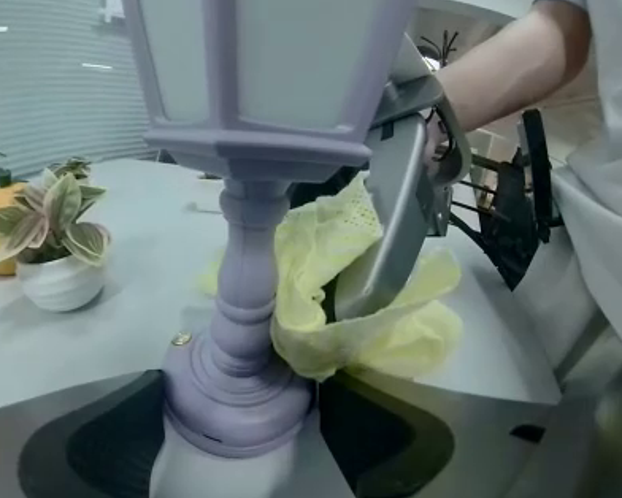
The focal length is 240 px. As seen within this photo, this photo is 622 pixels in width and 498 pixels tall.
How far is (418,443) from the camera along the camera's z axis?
4.7 cm

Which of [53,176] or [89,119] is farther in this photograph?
[89,119]

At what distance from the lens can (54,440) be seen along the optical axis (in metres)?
0.02

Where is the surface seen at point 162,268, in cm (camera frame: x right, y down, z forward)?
(-12.3, 1.7, 17.3)

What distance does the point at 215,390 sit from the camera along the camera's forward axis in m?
0.07

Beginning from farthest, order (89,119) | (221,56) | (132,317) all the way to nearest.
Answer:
(89,119)
(132,317)
(221,56)

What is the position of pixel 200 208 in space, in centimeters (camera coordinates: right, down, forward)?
(-15.3, -5.9, 30.8)

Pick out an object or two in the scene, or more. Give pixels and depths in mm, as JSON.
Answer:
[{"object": "lamp", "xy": [267, 34], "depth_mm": 31}]

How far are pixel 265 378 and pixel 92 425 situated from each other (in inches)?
2.23

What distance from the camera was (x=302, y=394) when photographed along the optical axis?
8.9cm

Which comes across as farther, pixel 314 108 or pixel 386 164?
pixel 386 164

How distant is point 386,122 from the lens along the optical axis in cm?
11.1

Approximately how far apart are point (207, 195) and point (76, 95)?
25.59 inches

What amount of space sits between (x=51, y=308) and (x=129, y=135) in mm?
902

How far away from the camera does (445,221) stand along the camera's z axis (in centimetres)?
17.4

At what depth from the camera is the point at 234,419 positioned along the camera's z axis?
69 mm

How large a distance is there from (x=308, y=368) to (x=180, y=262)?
0.15 meters

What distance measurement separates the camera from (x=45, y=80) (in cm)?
31.3
